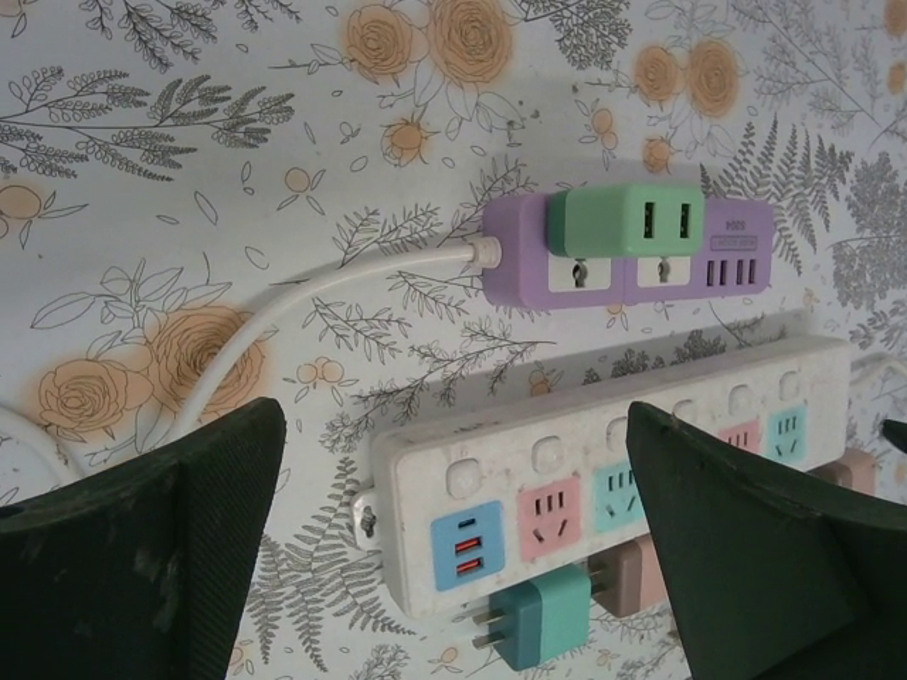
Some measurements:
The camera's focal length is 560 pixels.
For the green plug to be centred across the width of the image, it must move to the left.
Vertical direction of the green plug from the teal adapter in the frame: up
